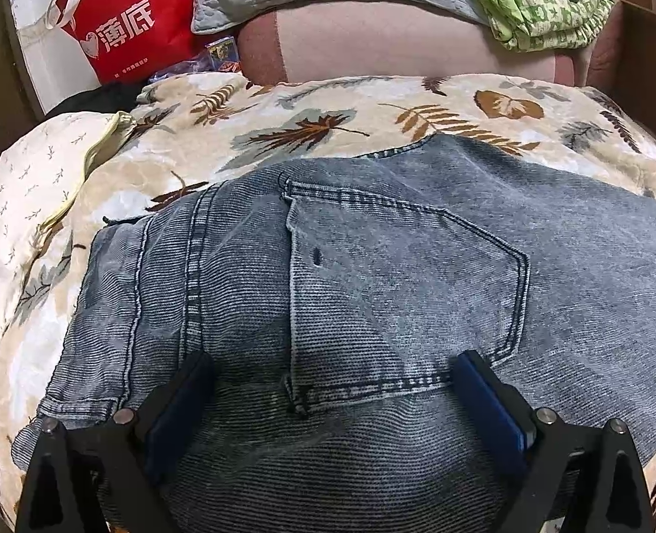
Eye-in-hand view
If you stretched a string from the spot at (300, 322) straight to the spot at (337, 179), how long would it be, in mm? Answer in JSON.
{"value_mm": 90}
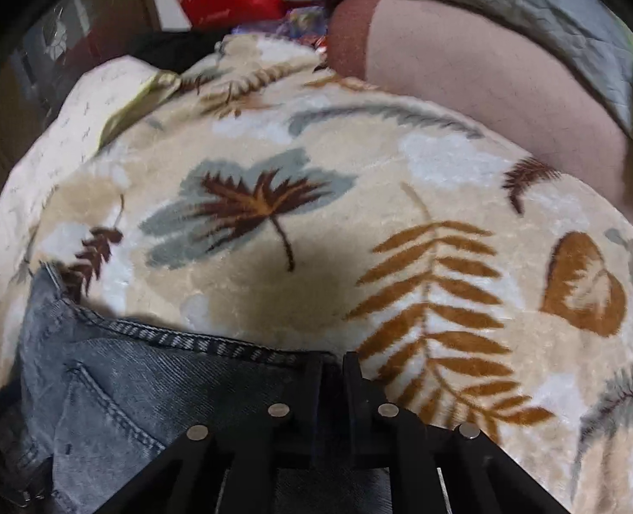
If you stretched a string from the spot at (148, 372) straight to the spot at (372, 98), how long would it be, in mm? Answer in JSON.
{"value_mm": 342}
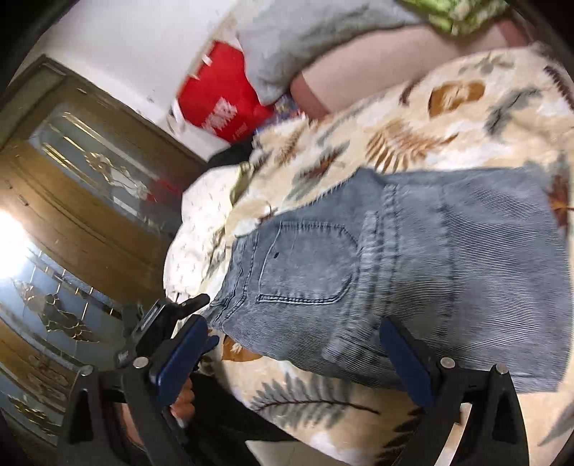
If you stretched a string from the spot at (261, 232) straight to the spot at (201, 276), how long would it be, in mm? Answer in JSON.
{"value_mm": 276}
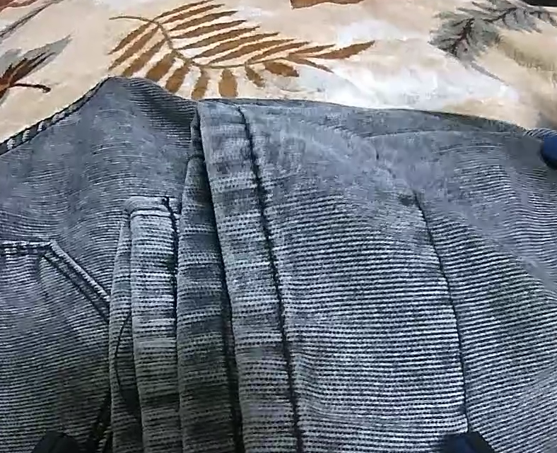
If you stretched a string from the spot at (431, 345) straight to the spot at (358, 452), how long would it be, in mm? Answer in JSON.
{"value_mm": 37}
